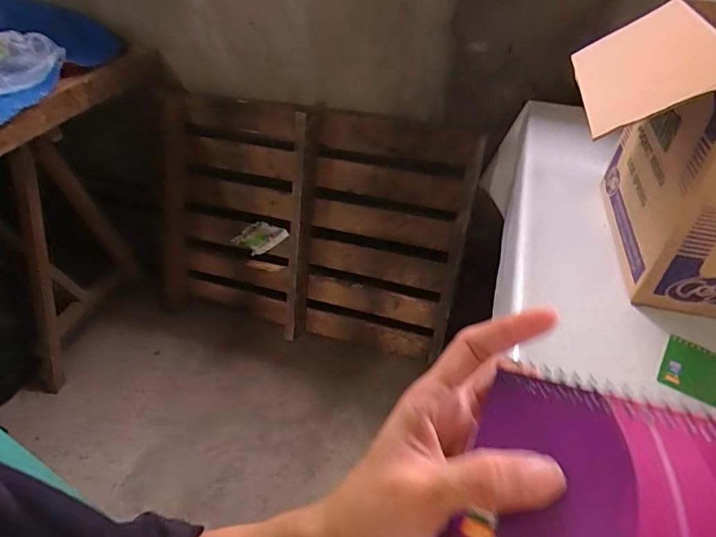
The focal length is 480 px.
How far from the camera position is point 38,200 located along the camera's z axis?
4.232 ft

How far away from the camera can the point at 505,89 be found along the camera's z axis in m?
1.097

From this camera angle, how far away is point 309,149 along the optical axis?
1.351m

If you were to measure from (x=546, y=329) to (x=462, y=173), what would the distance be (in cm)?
107.9

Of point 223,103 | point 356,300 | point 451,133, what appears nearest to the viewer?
point 451,133

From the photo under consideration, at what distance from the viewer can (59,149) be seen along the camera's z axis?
121.3cm

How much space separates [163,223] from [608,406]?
161.2 cm

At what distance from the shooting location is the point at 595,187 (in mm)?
783

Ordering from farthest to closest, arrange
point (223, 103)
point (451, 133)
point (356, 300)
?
point (356, 300)
point (223, 103)
point (451, 133)

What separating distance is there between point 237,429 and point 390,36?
1145 millimetres

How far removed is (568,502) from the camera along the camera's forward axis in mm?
177

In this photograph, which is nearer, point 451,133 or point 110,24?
point 451,133

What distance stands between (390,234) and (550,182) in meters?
0.631

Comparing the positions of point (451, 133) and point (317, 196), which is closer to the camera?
point (451, 133)

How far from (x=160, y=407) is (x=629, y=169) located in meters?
1.305

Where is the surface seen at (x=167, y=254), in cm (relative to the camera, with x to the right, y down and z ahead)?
(-65.5, -4.9, 163.6)

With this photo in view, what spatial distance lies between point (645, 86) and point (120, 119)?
3.901 feet

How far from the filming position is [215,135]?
143.6 cm

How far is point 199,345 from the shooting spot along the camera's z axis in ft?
5.074

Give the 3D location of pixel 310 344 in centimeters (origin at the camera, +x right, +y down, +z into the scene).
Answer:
(-15.4, 24.8, 154.2)

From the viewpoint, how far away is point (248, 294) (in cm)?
160.3

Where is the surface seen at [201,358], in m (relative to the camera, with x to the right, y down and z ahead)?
(-0.501, 0.287, 1.523)

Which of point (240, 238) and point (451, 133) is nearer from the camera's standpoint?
point (451, 133)
